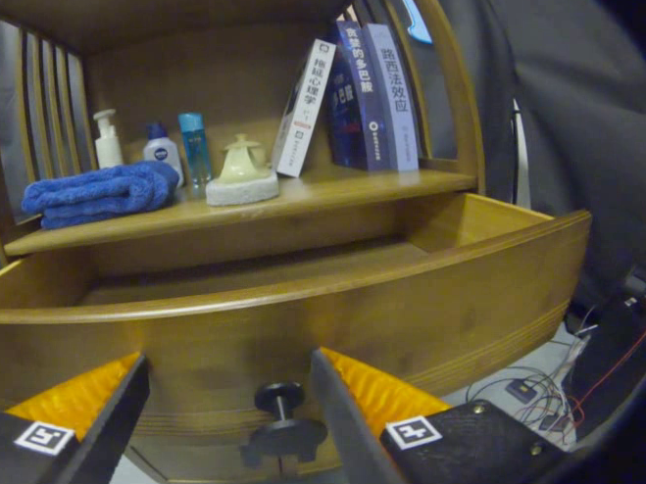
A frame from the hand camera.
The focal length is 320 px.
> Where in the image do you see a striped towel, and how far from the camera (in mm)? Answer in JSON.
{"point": null, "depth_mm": null}
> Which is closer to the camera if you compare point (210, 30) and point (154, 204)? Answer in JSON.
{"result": "point (154, 204)"}
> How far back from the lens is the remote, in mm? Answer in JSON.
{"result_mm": null}
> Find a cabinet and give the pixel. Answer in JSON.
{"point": [224, 117]}
